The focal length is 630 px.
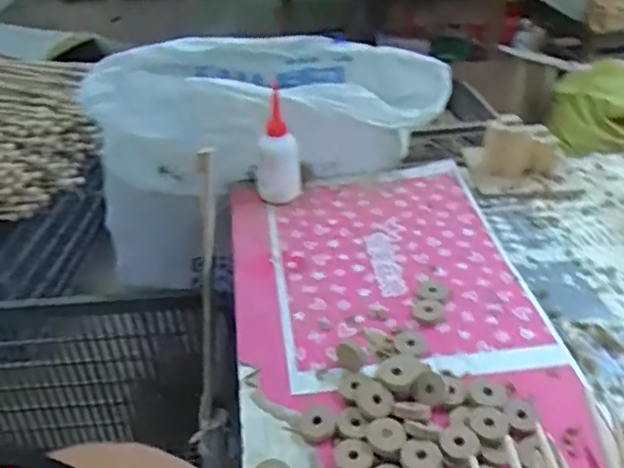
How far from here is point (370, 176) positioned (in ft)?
3.159

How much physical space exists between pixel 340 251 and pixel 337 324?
0.441 feet

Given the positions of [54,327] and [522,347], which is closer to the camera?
[522,347]

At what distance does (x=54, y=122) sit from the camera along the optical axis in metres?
1.518

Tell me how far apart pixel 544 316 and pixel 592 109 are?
55.84 inches

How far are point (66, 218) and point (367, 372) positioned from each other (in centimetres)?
128.0

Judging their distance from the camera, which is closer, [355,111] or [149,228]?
[355,111]

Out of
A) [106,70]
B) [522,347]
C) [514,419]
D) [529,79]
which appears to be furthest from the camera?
[529,79]

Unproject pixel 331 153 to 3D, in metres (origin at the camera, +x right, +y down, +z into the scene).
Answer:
(0.029, -0.120, 0.937)

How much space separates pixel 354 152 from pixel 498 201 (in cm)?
22.1

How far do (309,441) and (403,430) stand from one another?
0.288ft

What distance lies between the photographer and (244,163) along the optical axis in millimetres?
936

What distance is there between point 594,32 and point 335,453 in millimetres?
1986

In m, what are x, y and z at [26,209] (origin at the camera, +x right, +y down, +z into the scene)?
(-0.616, -0.053, 1.359)

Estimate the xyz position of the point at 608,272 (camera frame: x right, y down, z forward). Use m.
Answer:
(0.366, 0.048, 0.778)

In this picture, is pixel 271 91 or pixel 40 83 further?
pixel 40 83

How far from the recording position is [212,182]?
946mm

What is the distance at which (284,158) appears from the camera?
86.2 cm

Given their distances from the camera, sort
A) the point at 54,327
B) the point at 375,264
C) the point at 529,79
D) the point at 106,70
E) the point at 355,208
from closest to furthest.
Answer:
1. the point at 375,264
2. the point at 355,208
3. the point at 106,70
4. the point at 54,327
5. the point at 529,79

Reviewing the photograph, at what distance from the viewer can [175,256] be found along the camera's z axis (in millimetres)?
1086

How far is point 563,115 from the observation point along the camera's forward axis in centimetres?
212.5

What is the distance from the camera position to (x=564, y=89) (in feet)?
6.872

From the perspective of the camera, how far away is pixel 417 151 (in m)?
1.786
